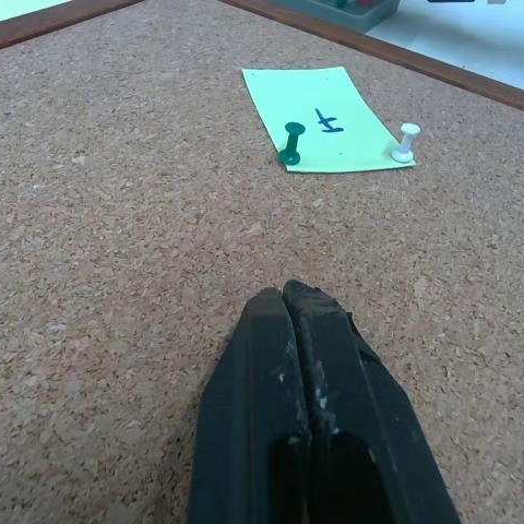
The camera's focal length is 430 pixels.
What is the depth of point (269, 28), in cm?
23.2
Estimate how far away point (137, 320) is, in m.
0.101
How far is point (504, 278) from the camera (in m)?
0.126
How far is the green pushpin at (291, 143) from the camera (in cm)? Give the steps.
Real span ≈ 1.4 cm
Edges: (287, 165), (295, 122)
Span in the image = √((295 − 287)² + (165 − 122)²) = 44 px
Distance from the camera = focal length × real span / span in the image = 430 × 1.4 / 44 = 13.7 cm
